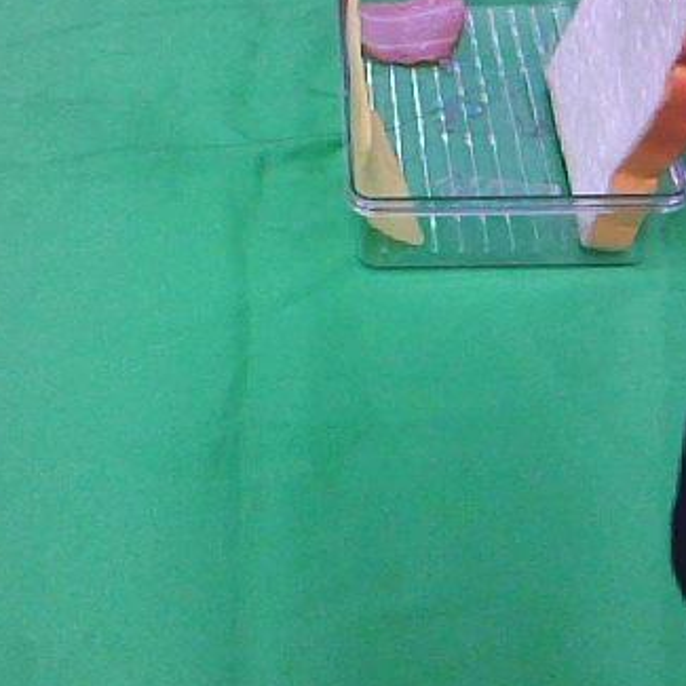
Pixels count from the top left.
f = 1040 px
Q: If the hand keeps moving straight where it points, how far until the fingertips are level with the bread slice at x=646, y=43?
A: 0.290 m
Q: Based on this wrist cam shot, is the bread slice at x=646, y=43 left of where the TCP is now? Yes or no?
A: no
